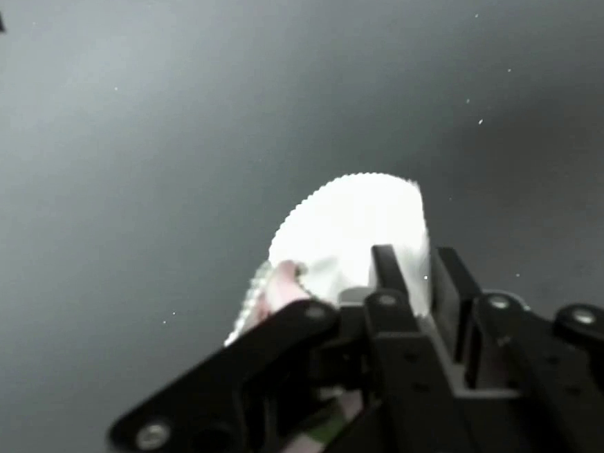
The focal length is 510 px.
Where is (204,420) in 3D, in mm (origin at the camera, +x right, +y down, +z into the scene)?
(-17, 33, 88)

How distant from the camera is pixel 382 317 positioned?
119 millimetres

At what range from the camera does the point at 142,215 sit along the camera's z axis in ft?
1.103

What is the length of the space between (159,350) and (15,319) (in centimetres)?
11.6

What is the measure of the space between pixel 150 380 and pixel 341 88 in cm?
26.8

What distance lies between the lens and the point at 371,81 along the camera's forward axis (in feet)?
0.898

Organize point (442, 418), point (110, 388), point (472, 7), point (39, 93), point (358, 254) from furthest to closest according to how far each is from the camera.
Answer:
1. point (110, 388)
2. point (39, 93)
3. point (472, 7)
4. point (358, 254)
5. point (442, 418)

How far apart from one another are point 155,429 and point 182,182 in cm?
24.8

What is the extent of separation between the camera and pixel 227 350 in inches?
4.21

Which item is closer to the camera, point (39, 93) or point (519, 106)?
point (519, 106)

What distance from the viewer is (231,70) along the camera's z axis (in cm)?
28.7

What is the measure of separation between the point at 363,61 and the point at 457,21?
51mm

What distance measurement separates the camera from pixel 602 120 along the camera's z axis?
0.256 metres

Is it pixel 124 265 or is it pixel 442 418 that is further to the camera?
pixel 124 265

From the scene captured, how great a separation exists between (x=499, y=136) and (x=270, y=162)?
5.12 inches

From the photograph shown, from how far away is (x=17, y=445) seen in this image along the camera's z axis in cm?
46.8

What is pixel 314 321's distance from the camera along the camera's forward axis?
0.386 feet

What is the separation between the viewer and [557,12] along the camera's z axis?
0.795 ft

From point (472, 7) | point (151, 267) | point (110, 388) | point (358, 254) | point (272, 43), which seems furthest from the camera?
point (110, 388)

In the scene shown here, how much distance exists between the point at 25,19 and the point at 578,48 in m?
0.303

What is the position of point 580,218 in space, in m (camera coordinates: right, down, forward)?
(0.156, -0.005, 0.278)

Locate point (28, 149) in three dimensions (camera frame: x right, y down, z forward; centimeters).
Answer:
(-17.5, -5.0, 33.3)

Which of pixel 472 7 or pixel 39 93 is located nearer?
pixel 472 7
